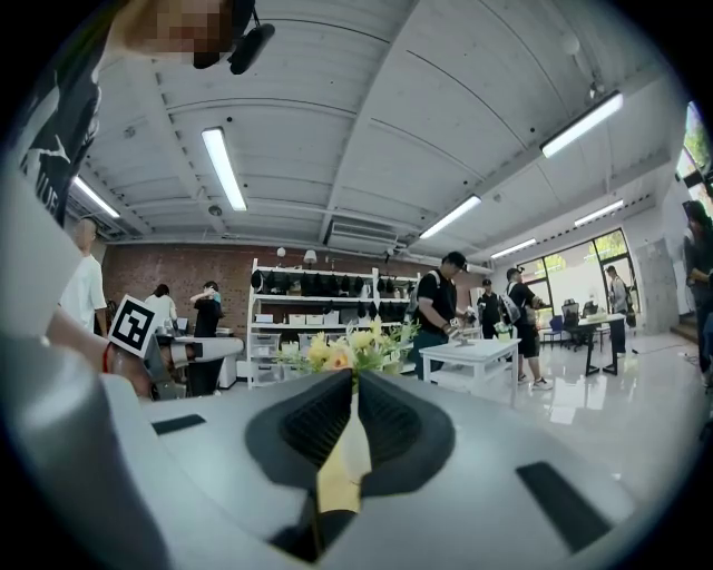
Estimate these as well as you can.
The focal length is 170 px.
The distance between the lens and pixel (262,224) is two hundred ninety-six centimetres.
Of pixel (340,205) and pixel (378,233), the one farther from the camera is pixel (378,233).
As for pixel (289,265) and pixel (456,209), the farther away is pixel (289,265).
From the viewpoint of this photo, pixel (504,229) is three hundred fifteen centimetres away.
